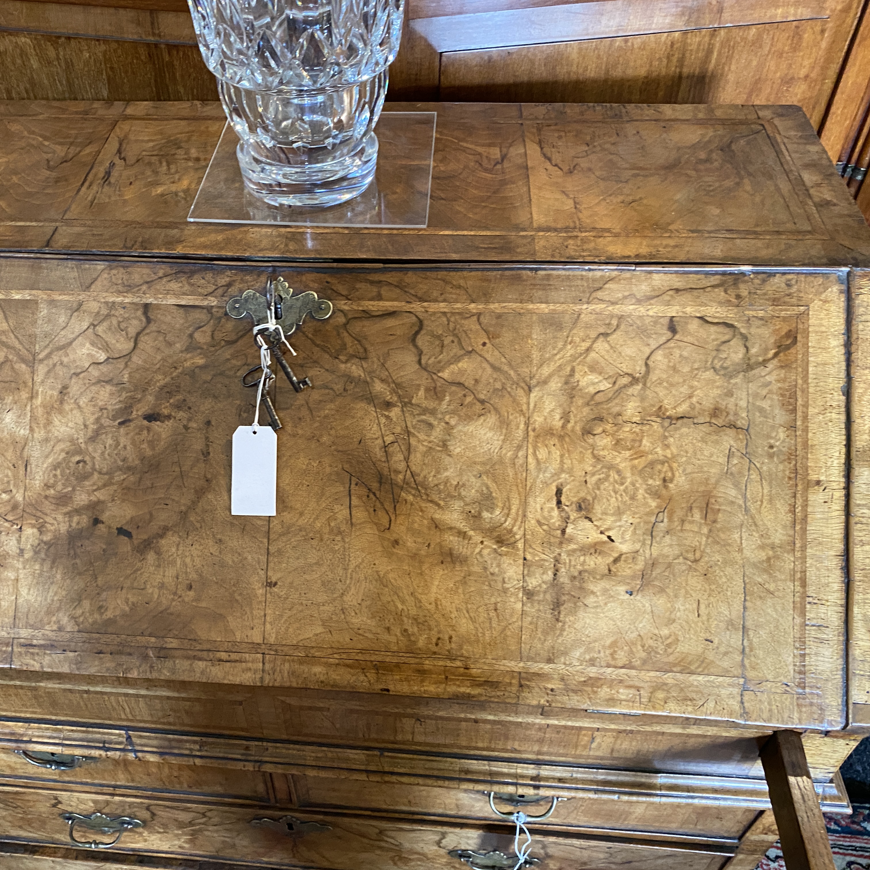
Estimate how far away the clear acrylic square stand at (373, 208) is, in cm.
104.2
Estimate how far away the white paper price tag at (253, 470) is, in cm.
93.1
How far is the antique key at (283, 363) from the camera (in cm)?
94.4
